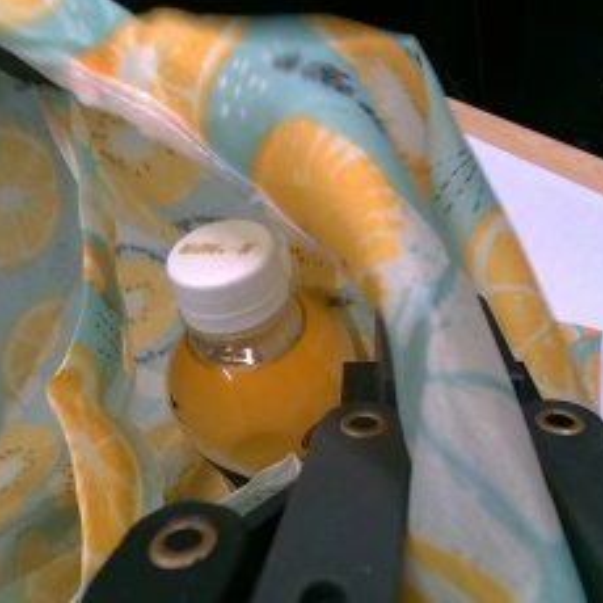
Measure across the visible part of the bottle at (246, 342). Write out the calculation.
Real size ~ 5.0 cm
Edge pixels: (172, 405), (305, 294)
Size in the image = sqrt((305 - 172)**2 + (405 - 294)**2) = 173 px
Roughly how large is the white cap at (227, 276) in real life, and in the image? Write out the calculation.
Real size ~ 2.8 cm
Edge pixels: (176, 294), (281, 259)
Size in the image = sqrt((281 - 176)**2 + (294 - 259)**2) = 111 px
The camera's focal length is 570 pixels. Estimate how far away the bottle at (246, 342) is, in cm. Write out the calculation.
Distance from the camera = focal length * real size / size in the image = 570 * 5.0 / 173 = 16.5 cm
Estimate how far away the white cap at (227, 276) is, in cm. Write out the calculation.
Distance from the camera = focal length * real size / size in the image = 570 * 2.8 / 111 = 14.4 cm
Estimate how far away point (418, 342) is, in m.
0.073
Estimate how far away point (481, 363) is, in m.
0.072
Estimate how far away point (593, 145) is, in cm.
169.7
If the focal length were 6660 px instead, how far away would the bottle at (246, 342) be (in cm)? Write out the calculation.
Distance from the camera = focal length * real size / size in the image = 6660 * 5.0 / 173 = 192.5 cm
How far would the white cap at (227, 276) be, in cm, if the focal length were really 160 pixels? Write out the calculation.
Distance from the camera = focal length * real size / size in the image = 160 * 2.8 / 111 = 4.0 cm
